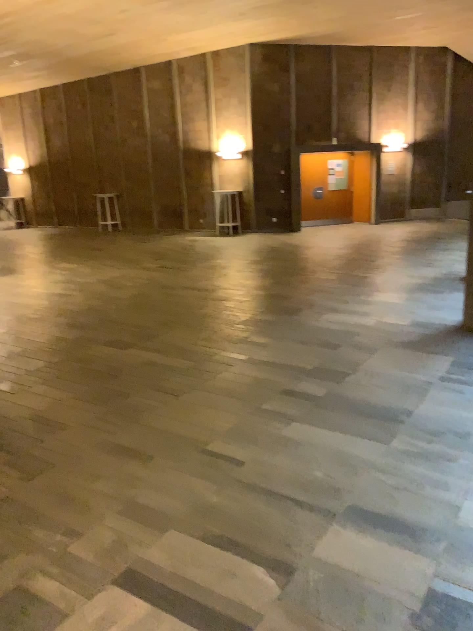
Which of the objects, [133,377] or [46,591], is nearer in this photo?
[46,591]

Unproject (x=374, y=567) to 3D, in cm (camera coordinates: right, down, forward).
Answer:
(54, 100, 204)

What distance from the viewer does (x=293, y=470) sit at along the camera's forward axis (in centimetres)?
274

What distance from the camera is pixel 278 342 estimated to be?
4789 millimetres

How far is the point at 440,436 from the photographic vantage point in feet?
9.91

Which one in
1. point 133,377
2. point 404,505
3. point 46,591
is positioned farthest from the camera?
point 133,377

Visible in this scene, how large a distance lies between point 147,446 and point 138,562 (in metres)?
0.96

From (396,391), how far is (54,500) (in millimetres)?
2321

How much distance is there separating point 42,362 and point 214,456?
227 cm

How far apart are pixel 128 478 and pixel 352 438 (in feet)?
4.21

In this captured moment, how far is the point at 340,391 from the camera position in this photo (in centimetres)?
369

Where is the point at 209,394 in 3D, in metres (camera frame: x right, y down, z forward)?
(-0.19, 0.62, 3.75)

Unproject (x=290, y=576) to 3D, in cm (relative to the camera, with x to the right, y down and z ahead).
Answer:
(21, 103, 201)

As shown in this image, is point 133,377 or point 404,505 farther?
point 133,377

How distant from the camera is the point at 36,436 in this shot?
3.23 meters

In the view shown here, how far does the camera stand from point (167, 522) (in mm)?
2375

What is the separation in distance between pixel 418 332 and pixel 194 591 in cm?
359

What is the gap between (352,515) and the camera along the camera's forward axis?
92.8 inches

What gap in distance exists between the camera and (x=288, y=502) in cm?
247

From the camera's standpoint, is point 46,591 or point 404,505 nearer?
point 46,591

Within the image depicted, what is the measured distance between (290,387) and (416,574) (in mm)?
1903

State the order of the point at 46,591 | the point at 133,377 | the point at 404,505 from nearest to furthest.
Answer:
the point at 46,591 < the point at 404,505 < the point at 133,377

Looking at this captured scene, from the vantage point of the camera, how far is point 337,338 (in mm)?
4852
